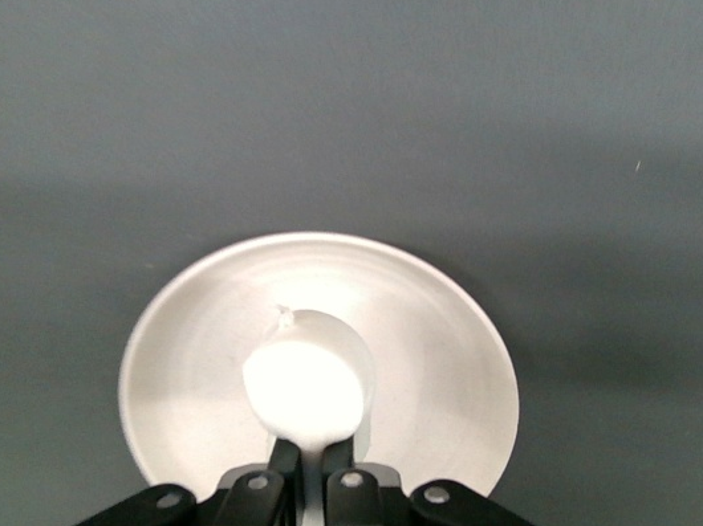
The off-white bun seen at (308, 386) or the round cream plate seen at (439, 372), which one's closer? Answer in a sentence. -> Of the round cream plate seen at (439, 372) and the off-white bun seen at (308, 386), the shallower in depth is the off-white bun.
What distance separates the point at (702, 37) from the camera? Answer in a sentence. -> Measured from the camera, the point at (702, 37) is 21.9 centimeters away.
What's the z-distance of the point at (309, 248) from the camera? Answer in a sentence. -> The point at (309, 248) has a depth from the camera of 24.0 centimeters.
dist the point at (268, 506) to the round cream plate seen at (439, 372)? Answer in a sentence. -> The real-world distance between the point at (268, 506) and the round cream plate seen at (439, 372) is approximately 17.1 centimeters.
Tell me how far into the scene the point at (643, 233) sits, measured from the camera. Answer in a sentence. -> In this image, the depth of the point at (643, 233) is roughly 24.8 centimeters.
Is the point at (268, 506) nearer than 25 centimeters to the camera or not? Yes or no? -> yes
